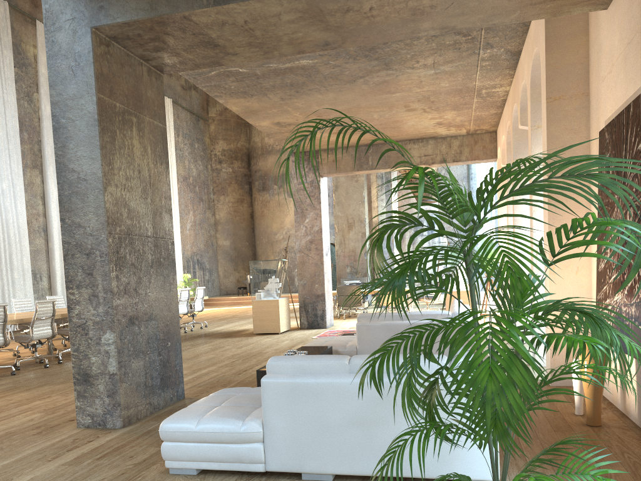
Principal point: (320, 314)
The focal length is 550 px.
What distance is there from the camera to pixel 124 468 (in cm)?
363

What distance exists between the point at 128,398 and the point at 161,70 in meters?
3.15

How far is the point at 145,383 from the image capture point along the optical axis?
5.00 meters

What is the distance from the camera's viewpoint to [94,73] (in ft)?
14.5

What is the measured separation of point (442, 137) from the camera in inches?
440

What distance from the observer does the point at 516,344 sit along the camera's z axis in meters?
1.65

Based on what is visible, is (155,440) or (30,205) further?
(30,205)

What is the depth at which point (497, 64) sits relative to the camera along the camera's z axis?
7268 millimetres

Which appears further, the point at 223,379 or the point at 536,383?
the point at 223,379

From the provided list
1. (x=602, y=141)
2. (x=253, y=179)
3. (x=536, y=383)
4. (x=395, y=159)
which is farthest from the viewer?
(x=253, y=179)

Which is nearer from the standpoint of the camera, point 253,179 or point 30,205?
point 30,205

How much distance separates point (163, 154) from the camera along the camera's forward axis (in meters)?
5.42

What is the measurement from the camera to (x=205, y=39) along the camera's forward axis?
471 centimetres

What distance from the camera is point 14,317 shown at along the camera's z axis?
27.9 ft

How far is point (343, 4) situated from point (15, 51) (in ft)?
47.2

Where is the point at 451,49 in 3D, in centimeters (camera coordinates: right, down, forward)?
(159, -322, 669)

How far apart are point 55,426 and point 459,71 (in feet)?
21.4

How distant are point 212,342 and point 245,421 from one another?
291 inches

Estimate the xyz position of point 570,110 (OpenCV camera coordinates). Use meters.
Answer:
(2.37, -1.93, 5.20)

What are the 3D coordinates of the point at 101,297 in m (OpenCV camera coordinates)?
(-1.82, -0.14, 4.58)

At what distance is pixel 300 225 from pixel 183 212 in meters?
13.3

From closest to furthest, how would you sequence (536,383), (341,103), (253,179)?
(536,383) < (341,103) < (253,179)

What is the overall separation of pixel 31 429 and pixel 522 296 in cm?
430
